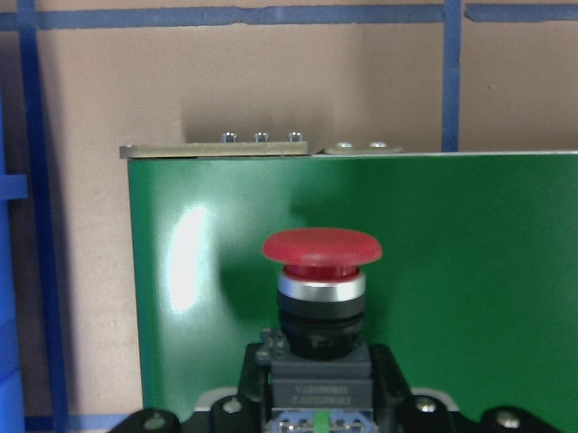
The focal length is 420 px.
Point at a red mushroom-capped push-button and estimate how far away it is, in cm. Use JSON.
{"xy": [313, 253], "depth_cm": 13.8}
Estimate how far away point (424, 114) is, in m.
0.241
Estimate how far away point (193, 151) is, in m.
0.173
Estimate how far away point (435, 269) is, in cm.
18.1
